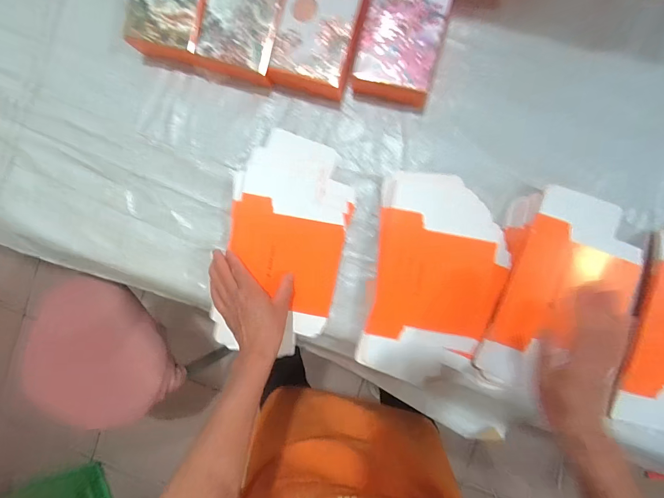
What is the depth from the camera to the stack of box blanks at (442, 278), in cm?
45.2
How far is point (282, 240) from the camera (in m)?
0.466
